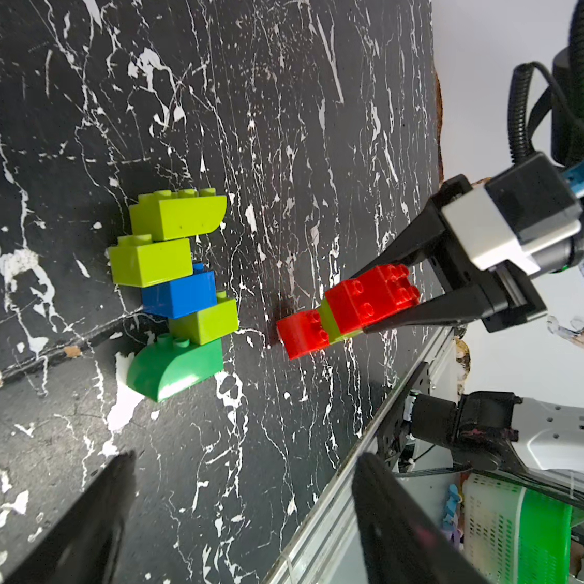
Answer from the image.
The blue block lies at roughly 180 mm from the camera.
The lime green brick at (146, 263) lies at roughly 167 mm from the camera.
The object referred to as the lime green brick at (146, 263) is roughly 42 mm long.
